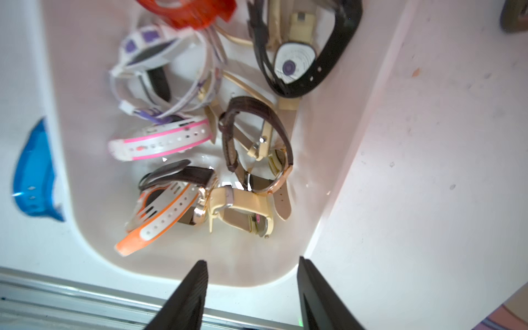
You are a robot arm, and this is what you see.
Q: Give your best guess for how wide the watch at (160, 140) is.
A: 0.8 inches
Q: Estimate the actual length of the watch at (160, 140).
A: 2.7 inches
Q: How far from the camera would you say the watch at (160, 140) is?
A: 4.6 inches
